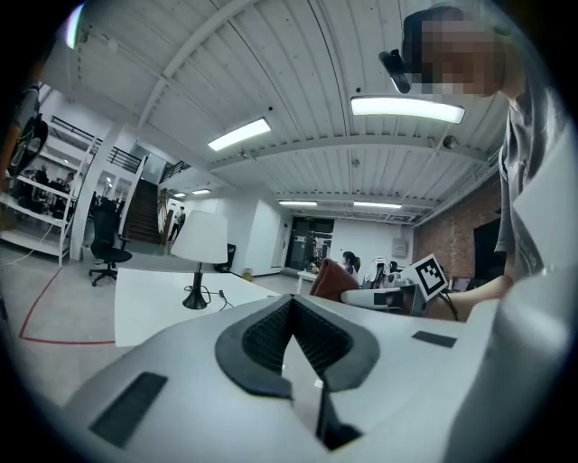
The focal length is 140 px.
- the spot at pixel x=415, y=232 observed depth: 3.98 meters
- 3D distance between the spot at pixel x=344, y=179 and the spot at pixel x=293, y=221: 3.06 meters
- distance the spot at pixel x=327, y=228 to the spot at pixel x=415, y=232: 3.43 meters
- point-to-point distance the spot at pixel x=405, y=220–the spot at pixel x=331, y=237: 2.88 meters
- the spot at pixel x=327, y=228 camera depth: 5.16 meters
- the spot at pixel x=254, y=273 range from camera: 4.02 meters
